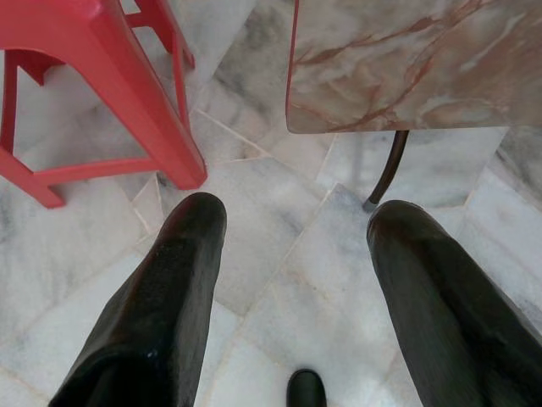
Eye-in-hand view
(1) Identify whichever of the surface at <339, 255> and the surface at <423, 34> lies farther from the camera.
Solution: the surface at <339, 255>
(2) What is the true 3D distance from the surface at <296, 300> to the surface at <372, 359>?
Solution: 174 millimetres
(3) please estimate depth for the surface at <395, 40>
Solution: 334 millimetres
(4) What's the distance between the surface at <395, 40> and the surface at <17, 249>?
Solution: 762 millimetres
(5) How far into the scene is the surface at <17, 249>, counting from the camera?
Solution: 680 millimetres
(6) Find the depth of the surface at <372, 359>.
Solution: 633 millimetres
(7) what is distance of the surface at <296, 300> to the camera
Solution: 660 millimetres
(8) Can you tell if the surface at <512, 282> is more than 1000 millimetres away from the camera?
Solution: no
